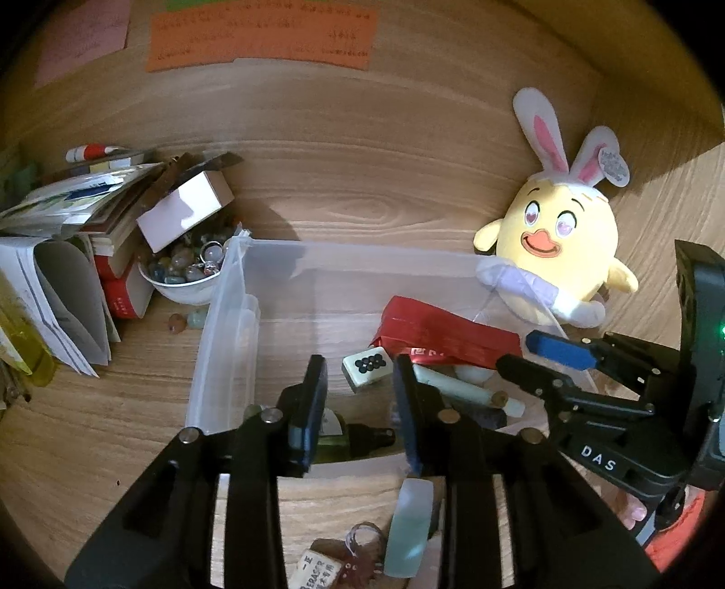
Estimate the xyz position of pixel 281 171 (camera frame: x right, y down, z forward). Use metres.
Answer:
(-0.079, -0.120, 0.245)

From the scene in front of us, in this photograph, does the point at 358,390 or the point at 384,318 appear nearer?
the point at 358,390

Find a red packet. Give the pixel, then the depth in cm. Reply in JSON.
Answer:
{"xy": [449, 335], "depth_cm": 22.2}

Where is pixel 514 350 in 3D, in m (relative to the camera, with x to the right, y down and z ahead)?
(0.132, 0.049, 0.213)

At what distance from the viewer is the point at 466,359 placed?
0.671 ft

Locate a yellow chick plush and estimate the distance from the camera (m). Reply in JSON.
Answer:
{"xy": [562, 253], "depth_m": 0.226}

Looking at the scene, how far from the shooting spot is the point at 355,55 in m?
0.179

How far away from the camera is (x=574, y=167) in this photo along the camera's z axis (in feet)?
0.773

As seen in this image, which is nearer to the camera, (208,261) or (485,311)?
(208,261)

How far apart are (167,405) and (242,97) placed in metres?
0.261

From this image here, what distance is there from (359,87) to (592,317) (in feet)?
1.040

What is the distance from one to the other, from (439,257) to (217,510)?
0.258 metres

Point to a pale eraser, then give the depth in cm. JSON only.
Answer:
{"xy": [410, 527], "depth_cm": 12.4}

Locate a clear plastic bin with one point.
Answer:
(225,317)

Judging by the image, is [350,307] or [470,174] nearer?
[350,307]

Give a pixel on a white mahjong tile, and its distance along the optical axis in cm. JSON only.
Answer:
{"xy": [366, 368], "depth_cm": 19.7}

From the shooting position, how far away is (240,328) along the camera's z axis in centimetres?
19.8

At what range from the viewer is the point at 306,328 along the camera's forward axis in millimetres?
239

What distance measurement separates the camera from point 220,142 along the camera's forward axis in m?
0.207

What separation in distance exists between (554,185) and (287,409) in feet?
1.017

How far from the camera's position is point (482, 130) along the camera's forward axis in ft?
0.827

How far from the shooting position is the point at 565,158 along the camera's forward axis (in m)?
0.237
